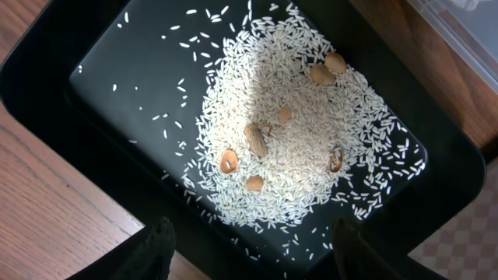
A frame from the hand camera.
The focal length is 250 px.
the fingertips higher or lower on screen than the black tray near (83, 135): lower
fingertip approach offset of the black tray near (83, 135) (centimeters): 9
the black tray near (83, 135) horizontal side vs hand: left
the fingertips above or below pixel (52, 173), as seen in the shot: below
